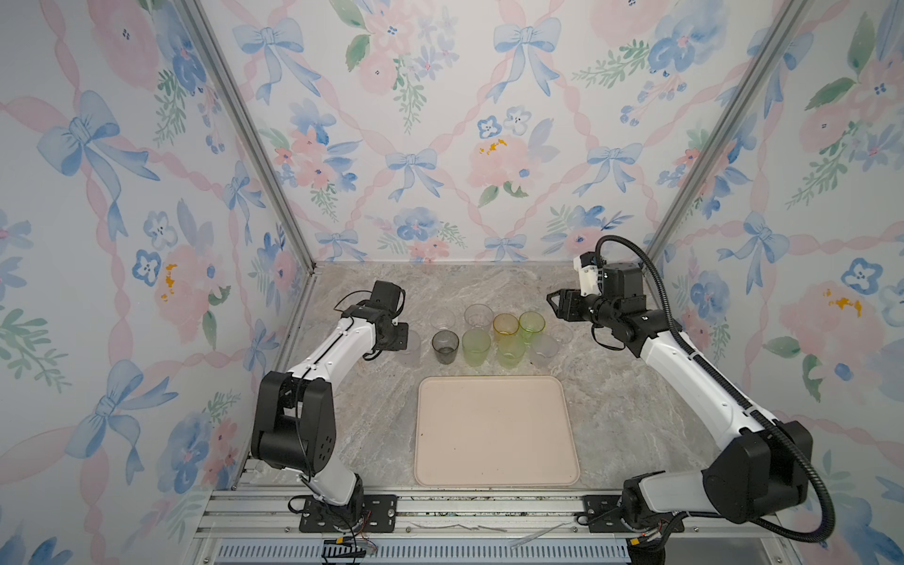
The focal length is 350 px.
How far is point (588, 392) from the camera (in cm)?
94.5
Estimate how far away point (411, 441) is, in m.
0.857
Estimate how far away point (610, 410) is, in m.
0.914
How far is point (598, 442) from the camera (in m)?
0.860
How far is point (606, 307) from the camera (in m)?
0.680
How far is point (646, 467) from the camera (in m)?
0.825
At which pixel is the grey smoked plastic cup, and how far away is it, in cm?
(445, 345), 104.2 cm
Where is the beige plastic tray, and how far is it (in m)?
(473, 431), 0.869 m
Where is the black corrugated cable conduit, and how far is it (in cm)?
(721, 377), 48.0 cm
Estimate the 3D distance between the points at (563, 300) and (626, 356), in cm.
41.0
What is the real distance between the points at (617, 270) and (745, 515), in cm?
38.0
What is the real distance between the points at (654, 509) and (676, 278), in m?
0.744
